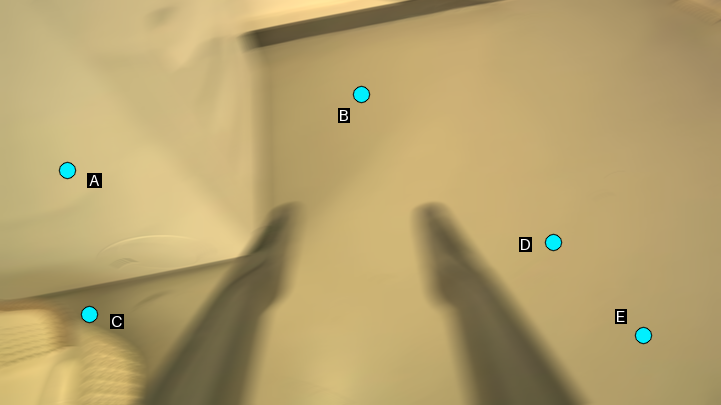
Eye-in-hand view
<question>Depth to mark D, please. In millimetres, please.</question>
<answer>464</answer>
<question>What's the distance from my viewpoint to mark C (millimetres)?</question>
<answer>446</answer>
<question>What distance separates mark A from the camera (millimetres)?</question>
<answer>244</answer>
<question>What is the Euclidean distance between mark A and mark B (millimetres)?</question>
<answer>527</answer>
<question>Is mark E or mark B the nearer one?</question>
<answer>mark E</answer>
